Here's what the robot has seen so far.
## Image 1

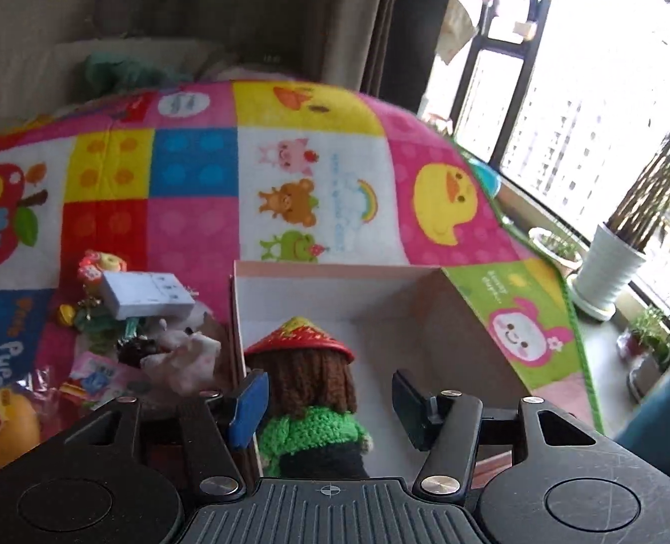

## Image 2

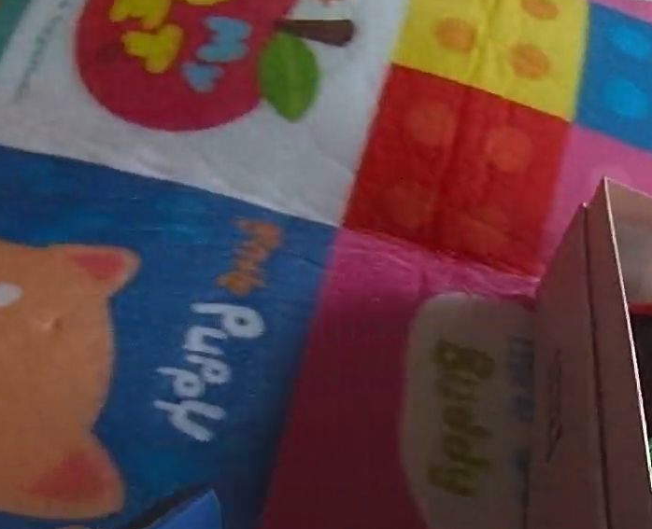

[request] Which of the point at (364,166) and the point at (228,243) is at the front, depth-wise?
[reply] the point at (228,243)
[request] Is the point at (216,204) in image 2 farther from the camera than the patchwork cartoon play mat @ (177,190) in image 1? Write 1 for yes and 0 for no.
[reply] 0
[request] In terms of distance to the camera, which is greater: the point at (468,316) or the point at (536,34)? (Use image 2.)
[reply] the point at (536,34)
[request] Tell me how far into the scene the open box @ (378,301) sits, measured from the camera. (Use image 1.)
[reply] ~13.9 inches
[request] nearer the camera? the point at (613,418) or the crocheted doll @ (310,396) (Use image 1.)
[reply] the crocheted doll @ (310,396)
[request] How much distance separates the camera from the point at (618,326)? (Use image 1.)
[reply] ~61.3 inches
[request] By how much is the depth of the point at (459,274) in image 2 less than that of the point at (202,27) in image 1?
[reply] 24.2 inches
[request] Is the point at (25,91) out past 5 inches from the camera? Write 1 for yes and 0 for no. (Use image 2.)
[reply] 1
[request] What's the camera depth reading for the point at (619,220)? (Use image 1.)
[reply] ~55.7 inches
